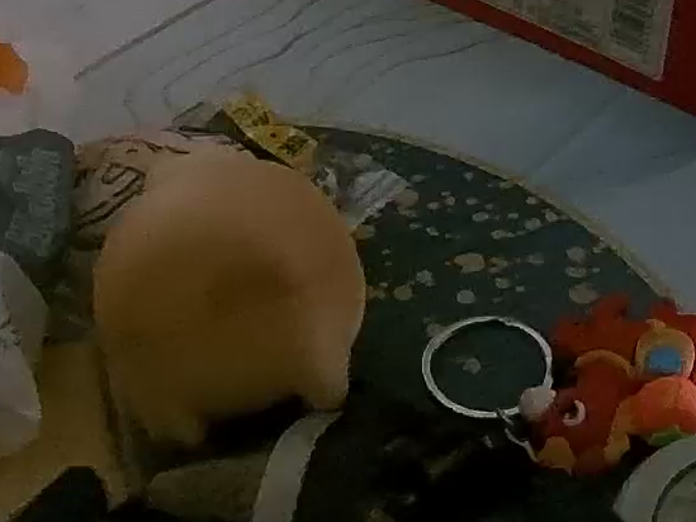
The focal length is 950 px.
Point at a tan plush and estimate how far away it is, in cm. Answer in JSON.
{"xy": [231, 292], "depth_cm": 15.1}
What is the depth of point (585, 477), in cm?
17.9
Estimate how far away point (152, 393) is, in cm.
15.5
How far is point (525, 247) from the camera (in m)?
0.232
